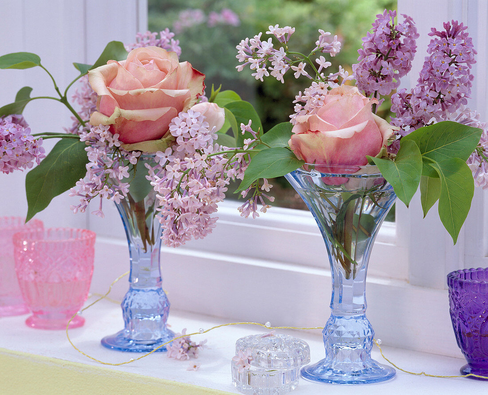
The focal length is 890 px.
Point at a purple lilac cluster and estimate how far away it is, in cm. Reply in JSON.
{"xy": [196, 179], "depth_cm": 65.1}
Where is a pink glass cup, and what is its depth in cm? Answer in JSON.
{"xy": [54, 274], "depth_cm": 86.3}
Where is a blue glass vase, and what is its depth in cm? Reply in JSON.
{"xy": [348, 258], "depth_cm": 69.3}
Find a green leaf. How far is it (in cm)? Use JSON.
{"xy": [454, 194], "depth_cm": 63.1}
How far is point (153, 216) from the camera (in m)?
0.80
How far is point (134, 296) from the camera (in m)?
0.81
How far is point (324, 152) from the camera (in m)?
0.65
